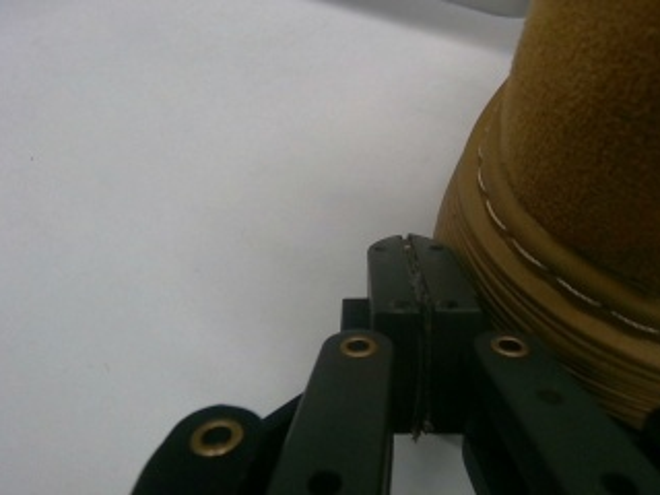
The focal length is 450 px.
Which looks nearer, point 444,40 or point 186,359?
point 186,359

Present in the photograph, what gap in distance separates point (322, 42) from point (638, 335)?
0.655ft

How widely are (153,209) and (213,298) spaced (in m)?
0.046

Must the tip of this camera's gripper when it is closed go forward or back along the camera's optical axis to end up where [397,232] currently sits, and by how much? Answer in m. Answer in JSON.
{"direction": "forward", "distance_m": 0.036}

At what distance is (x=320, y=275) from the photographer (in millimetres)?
139

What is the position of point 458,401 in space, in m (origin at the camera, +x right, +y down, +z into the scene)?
(0.022, 0.026, 0.075)

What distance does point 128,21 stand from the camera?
9.86 inches

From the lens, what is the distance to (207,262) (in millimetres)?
147

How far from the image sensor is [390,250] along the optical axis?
9.9cm

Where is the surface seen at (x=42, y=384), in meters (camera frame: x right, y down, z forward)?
(-0.078, 0.037, 0.127)

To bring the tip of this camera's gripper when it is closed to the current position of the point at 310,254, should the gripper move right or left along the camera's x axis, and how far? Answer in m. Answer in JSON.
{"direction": "left", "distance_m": 0.024}

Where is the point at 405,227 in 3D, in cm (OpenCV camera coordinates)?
(2.5, -0.7, 14.8)

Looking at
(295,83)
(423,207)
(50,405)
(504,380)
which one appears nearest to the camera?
(504,380)

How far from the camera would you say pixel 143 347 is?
5.16 inches

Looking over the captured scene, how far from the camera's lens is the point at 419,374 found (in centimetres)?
7.7

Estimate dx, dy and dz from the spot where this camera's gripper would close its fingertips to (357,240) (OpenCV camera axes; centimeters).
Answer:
(-0.9, -1.1, 3.5)

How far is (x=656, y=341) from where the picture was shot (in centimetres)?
6.6

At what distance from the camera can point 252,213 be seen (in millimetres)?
157

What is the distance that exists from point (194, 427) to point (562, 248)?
6.1cm

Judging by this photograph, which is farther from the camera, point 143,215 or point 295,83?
point 295,83

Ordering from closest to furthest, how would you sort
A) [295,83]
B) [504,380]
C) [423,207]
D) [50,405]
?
[504,380]
[50,405]
[423,207]
[295,83]

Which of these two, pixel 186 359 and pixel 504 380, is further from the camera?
pixel 186 359

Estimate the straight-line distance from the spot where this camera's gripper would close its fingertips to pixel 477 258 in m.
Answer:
0.030

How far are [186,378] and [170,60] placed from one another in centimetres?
16.4

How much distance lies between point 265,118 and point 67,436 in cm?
12.9

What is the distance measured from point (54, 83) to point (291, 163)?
5.19 inches

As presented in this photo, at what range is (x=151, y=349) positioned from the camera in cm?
13.1
